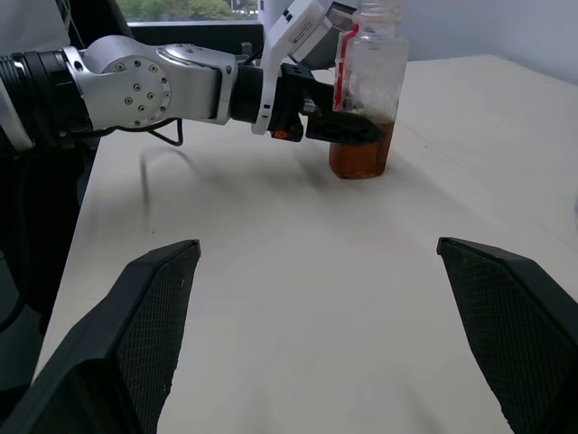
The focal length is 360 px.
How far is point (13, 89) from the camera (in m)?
0.25
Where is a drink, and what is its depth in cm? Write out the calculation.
Position in the image: (362, 162)
Edges: (331, 169), (389, 145)
Size in the image = √((389 - 331)² + (169 - 145)²) = 63 px
Actual size ≈ 6.5 cm
Distance from the camera = focal length × actual size / size in the image = 360 × 6.5 / 63 = 37.1 cm
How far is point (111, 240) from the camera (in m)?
0.31
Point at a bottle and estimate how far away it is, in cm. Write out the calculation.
Position in the image: (372, 54)
Edges: (335, 86), (400, 91)
Size in the image = √((400 - 335)² + (91 - 86)²) = 65 px
Actual size ≈ 6.1 cm
Distance from the camera = focal length × actual size / size in the image = 360 × 6.1 / 65 = 33.8 cm
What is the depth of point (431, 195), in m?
0.36
